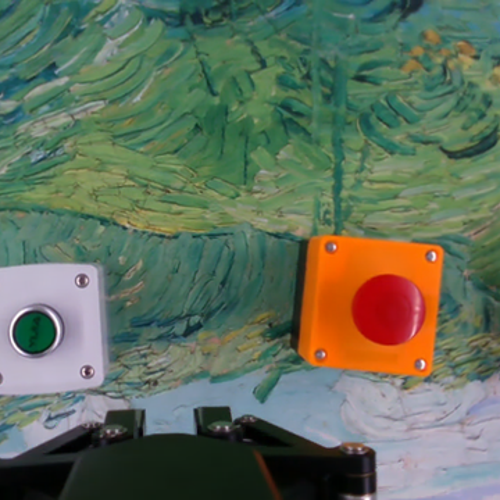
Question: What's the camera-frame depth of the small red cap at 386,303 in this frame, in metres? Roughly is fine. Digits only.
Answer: 0.35

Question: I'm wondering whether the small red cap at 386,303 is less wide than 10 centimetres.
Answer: Yes

